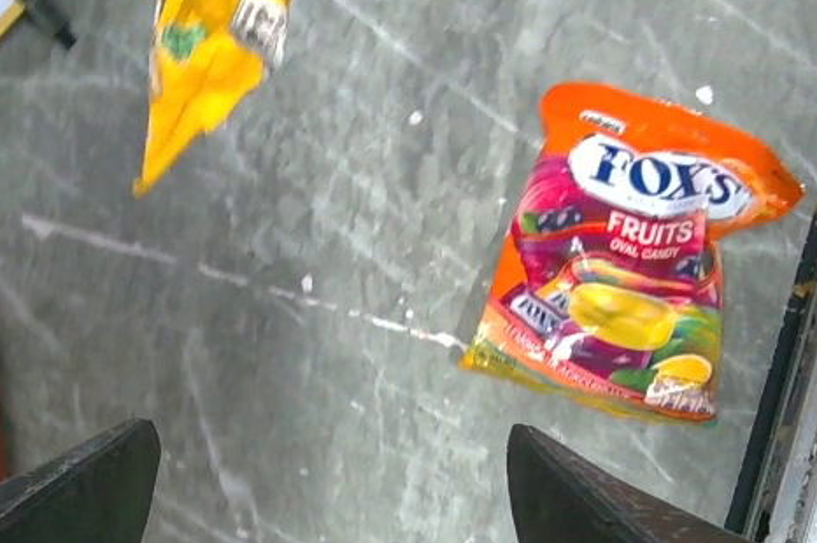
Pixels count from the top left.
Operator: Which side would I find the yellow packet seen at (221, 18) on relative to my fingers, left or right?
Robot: left
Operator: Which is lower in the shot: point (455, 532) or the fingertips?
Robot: point (455, 532)
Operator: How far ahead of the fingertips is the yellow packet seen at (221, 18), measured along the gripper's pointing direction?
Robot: roughly 11.7 centimeters
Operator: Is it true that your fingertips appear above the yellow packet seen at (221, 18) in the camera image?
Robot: no
